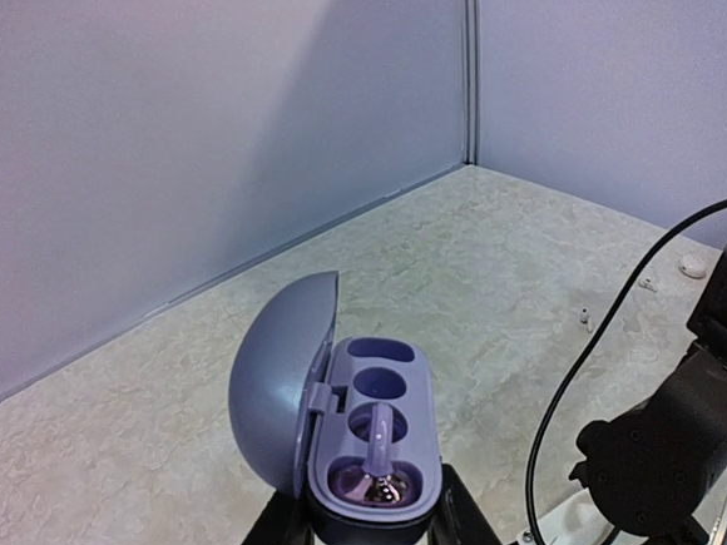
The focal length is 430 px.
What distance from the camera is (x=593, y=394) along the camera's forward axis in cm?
40.8

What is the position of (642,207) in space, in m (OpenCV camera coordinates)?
(0.581, -0.134, 0.754)

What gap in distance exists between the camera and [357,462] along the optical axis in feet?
0.26

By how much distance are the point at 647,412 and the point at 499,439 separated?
274 millimetres

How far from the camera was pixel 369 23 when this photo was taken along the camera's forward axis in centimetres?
68.6

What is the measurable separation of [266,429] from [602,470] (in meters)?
0.15

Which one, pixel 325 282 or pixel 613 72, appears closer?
pixel 325 282

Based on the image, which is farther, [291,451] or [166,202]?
[166,202]

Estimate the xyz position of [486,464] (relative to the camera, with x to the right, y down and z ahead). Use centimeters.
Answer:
(11.5, 18.0, 36.1)

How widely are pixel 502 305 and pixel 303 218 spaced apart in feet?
1.27

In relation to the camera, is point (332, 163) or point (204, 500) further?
point (332, 163)

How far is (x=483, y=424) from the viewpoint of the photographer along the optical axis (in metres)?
0.40

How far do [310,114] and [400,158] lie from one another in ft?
0.84

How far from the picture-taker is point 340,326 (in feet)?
1.79

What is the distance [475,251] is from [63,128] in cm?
62.5

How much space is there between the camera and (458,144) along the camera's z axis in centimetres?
100.1

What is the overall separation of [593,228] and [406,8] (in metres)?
0.55

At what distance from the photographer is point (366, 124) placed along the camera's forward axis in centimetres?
77.7

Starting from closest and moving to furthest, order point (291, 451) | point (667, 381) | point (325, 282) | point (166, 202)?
point (291, 451) → point (325, 282) → point (667, 381) → point (166, 202)

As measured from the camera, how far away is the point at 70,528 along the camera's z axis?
1.003ft

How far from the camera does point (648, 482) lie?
0.13 meters

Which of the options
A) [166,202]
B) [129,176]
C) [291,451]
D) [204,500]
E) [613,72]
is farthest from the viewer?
[613,72]

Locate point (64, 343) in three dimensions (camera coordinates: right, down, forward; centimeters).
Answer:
(-44.6, 10.8, 52.5)
